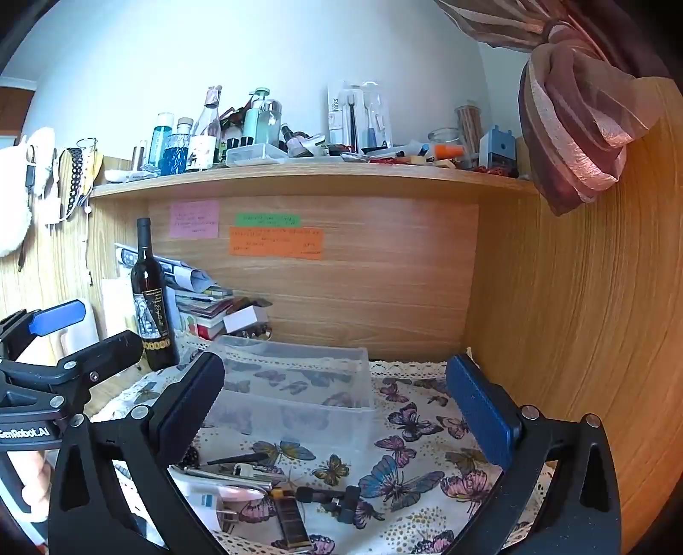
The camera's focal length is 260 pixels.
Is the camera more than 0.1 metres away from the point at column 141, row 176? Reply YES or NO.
YES.
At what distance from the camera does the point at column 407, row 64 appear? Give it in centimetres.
42.8 centimetres.
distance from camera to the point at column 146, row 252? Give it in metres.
0.383 metres.
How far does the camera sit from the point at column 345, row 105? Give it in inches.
16.3 inches.
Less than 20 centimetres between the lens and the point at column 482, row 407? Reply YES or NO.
YES.
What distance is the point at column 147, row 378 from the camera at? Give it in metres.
0.372 metres.
